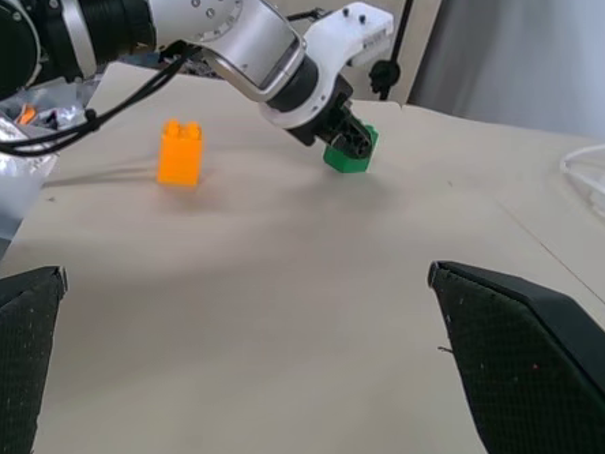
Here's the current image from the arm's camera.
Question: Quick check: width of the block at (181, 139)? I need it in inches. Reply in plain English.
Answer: Edge to edge, the block at (181, 139) spans 1.2 inches.

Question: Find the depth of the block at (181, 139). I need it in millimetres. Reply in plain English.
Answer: The distance from the camera to the block at (181, 139) is 397 millimetres.

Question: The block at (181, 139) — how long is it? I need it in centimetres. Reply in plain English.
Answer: The longest measurement of the block at (181, 139) is around 4.5 centimetres.

